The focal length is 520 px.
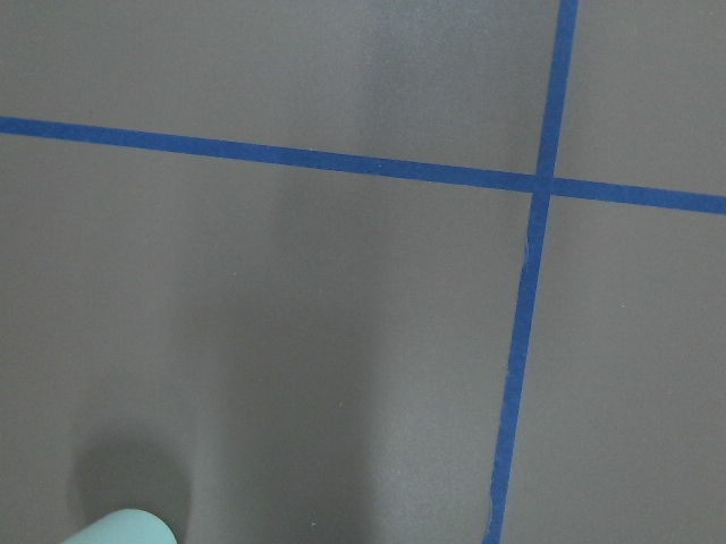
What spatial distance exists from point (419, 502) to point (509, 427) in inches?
2.73

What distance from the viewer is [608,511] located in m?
0.301

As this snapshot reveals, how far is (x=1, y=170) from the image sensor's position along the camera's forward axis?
31.8 cm

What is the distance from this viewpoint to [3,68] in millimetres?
315

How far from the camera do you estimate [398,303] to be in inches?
11.99

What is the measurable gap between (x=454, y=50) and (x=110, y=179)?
0.216 m

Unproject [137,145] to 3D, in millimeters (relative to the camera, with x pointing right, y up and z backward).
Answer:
(-134, 74, -311)

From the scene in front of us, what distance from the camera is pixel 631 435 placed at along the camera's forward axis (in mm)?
298

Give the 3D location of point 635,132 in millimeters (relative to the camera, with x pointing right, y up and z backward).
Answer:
(152, 77, -292)

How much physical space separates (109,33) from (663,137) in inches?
12.81

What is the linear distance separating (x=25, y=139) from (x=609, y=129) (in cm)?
34.3

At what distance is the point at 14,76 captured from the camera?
1.034 feet

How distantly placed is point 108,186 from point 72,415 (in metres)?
0.142

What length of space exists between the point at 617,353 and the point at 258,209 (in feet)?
0.731

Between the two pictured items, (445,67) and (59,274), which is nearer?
(445,67)

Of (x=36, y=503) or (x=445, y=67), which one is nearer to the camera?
(x=445, y=67)

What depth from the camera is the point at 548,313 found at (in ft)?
0.981

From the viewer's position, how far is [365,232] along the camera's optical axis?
30.4 cm

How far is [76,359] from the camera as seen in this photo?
31.9cm

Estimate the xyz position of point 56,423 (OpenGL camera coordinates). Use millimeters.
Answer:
(-189, -94, -321)
